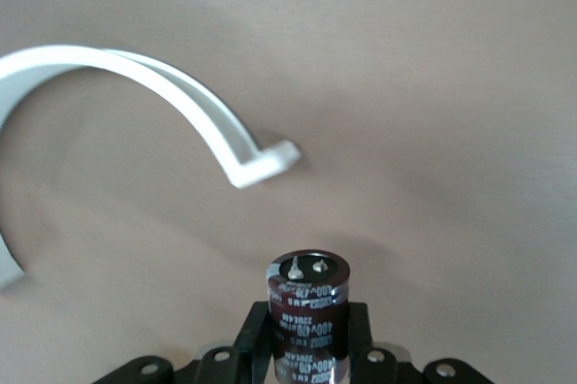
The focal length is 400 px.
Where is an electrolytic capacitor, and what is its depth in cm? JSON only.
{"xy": [308, 312], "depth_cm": 13.5}
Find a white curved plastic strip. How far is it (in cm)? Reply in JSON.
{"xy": [196, 107], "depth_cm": 16.7}
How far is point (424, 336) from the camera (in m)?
0.22
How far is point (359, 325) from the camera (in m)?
0.14
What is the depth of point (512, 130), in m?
0.18
